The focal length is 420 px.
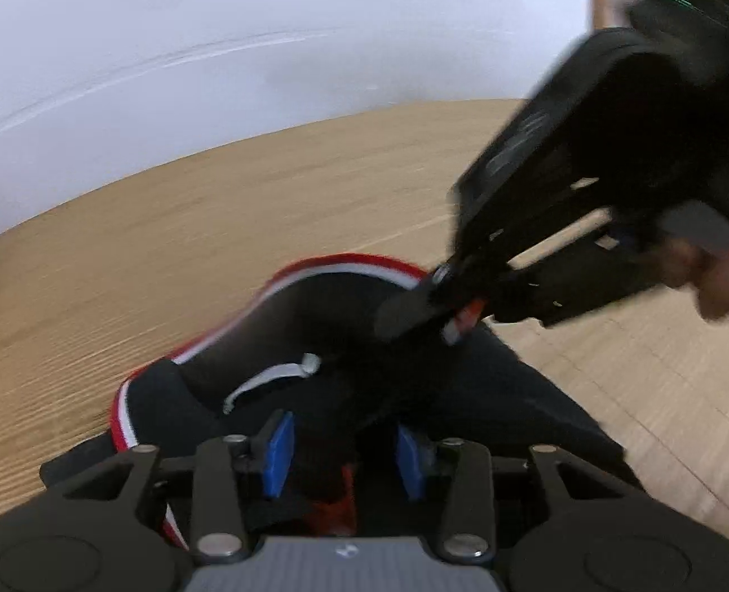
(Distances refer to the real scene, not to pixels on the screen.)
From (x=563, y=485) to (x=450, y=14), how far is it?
950 millimetres

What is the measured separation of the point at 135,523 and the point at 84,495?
0.068 feet

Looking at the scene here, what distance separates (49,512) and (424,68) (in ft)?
3.033

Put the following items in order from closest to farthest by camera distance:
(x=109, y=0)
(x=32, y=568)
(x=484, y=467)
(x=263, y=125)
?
(x=32, y=568) < (x=484, y=467) < (x=109, y=0) < (x=263, y=125)

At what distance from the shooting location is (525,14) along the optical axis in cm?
85.0

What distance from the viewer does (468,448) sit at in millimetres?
95

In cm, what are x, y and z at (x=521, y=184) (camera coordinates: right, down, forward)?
(4.5, -3.2, 11.2)

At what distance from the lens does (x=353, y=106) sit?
0.761 meters

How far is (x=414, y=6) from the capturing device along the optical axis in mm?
707

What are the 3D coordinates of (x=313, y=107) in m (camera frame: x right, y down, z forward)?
(-0.089, -0.346, 0.721)

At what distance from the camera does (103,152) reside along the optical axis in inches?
21.77

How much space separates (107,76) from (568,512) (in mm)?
715

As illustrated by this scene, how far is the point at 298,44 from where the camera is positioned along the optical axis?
0.639 m

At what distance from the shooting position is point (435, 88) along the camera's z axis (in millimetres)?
836

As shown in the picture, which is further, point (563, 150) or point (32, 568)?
point (563, 150)

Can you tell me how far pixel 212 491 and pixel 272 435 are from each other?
40 mm

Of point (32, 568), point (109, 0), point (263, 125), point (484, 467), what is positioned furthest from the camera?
point (263, 125)

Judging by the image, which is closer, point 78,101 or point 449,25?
point 78,101

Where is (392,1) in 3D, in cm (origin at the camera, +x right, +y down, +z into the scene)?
(6.2, -57.3, 67.8)

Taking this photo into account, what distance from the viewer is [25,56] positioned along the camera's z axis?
1.291ft

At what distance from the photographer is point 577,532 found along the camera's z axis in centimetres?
5.8

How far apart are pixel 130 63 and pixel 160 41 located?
57mm

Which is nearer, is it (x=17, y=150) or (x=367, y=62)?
(x=17, y=150)
